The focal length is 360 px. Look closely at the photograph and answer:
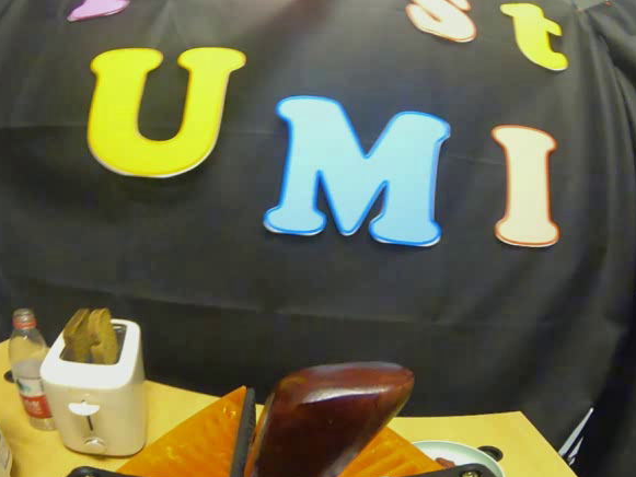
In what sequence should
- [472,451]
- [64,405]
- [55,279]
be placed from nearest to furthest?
[64,405] < [472,451] < [55,279]

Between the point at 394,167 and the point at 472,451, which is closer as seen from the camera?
the point at 472,451

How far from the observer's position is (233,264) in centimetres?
62.9

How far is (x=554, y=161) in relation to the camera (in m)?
0.673

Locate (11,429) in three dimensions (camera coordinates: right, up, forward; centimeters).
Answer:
(-43.1, -32.0, 28.5)

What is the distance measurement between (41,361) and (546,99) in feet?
3.740

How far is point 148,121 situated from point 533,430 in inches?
39.62

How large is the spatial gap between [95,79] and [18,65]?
278 mm

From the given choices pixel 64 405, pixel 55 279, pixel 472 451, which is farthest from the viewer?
pixel 55 279

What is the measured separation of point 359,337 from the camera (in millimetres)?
655

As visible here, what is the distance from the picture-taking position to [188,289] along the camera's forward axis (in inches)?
24.42

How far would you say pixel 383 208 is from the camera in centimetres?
65.5

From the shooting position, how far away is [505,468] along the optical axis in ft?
1.255

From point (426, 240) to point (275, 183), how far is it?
1.022 feet

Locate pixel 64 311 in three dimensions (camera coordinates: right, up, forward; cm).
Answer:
(-52.6, -17.5, 58.4)

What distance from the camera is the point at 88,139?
1.855 feet

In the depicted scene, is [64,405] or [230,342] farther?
[230,342]

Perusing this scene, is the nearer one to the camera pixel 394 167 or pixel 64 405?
pixel 64 405

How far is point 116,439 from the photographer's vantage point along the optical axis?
1.032 ft

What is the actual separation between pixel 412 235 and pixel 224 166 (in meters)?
0.380

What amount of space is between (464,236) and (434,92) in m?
0.343

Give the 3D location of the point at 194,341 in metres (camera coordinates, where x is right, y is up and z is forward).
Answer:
(-0.236, -0.229, 0.627)

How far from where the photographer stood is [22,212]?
55.5 centimetres
